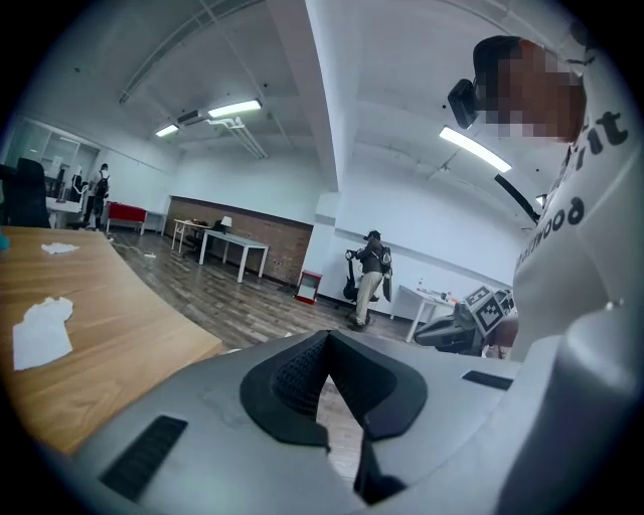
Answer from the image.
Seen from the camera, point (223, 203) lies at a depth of 3.4 metres.
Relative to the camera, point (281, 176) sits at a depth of 3.2 metres.
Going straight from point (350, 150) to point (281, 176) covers 1.6 metres.
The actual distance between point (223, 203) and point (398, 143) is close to 4.2 metres.
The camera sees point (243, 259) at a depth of 2.6 metres.
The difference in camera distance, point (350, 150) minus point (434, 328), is 2.3 metres.
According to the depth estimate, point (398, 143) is 2.3 metres from the camera.
